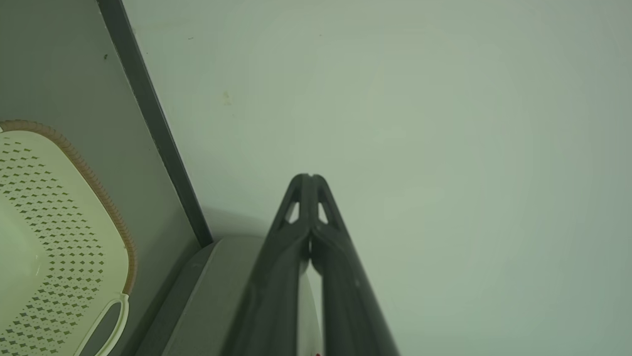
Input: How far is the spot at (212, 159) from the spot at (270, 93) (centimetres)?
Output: Approximately 21.9 centimetres
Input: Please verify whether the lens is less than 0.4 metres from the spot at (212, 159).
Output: No
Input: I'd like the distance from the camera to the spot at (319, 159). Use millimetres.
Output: Approximately 649 millimetres
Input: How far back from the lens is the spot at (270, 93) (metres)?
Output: Approximately 0.616 metres
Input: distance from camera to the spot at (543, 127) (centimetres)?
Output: Approximately 53.2 centimetres
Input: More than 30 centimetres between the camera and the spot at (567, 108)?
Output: Yes
